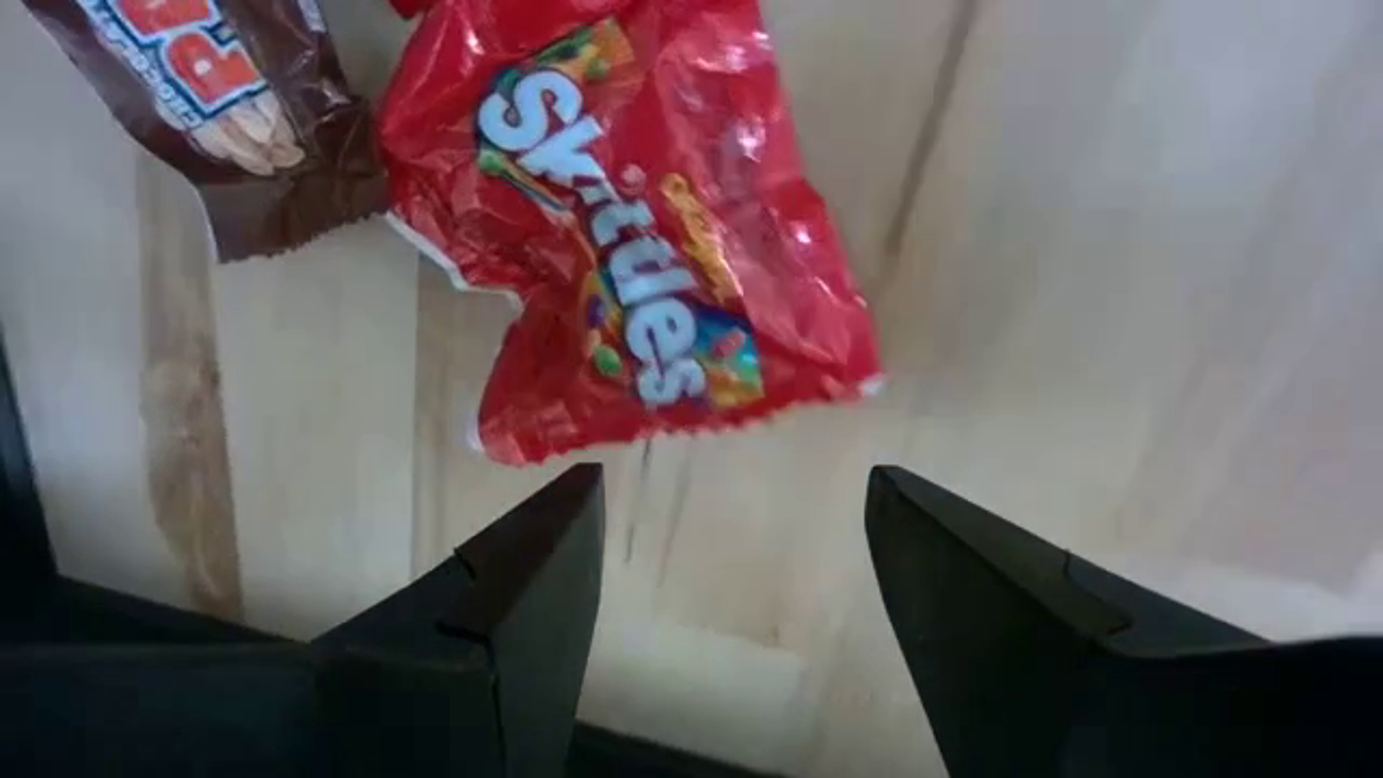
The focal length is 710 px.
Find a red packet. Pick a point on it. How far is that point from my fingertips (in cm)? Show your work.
Where the fingertips would meet: pixel (756, 507), depth ≈ 10.9 cm
Red packet: pixel (651, 225), depth ≈ 10.2 cm
Forward = object depth - fingertip depth = 10.2 - 10.9 = -0.7 cm
Right of the fingertips ≈ -1.6 cm
Down from the fingertips ≈ -4.2 cm
Total distance = √(forward² + right² + down²) = √((-0.7)² + (-1.6)² + (-4.2)²) = 4.5 cm
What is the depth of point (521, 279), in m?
0.114
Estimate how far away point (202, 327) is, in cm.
14.3
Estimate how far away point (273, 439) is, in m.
0.151
